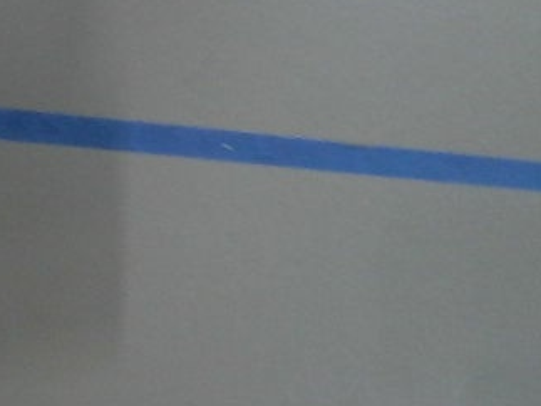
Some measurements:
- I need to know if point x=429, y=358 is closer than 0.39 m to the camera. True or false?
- True.
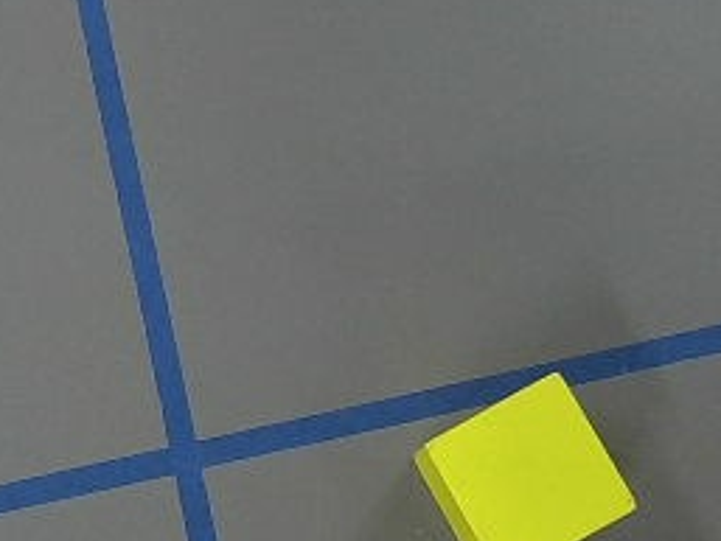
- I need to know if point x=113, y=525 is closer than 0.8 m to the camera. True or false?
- True.
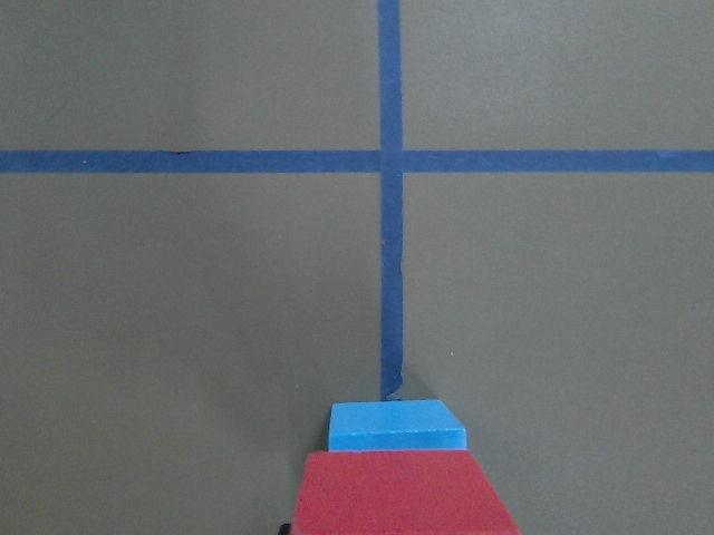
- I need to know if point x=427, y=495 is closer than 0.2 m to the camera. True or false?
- True.
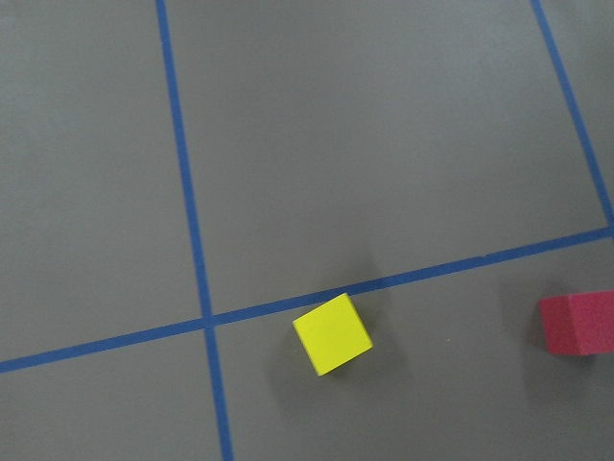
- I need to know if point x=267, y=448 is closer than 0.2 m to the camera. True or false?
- False.
